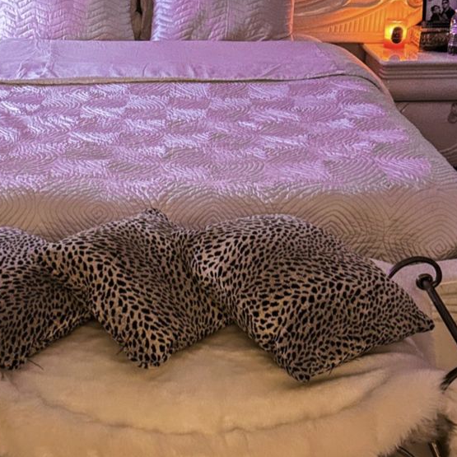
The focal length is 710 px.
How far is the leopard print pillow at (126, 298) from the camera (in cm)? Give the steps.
Endpoints: (86, 229), (161, 365)
Physical span: about 26.9 cm
Apparent span = sqrt((161 - 86)^2 + (365 - 229)^2) = 155 px
Depth = focal length * physical span / apparent span = 710 * 26.9 / 155 = 123.2 cm
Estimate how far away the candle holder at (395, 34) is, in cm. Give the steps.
Endpoints: (395, 21), (395, 49)
Physical span: about 12.4 cm
Apparent span = 49 - 21 = 28 px
Depth = focal length * physical span / apparent span = 710 * 12.4 / 28 = 314.4 cm
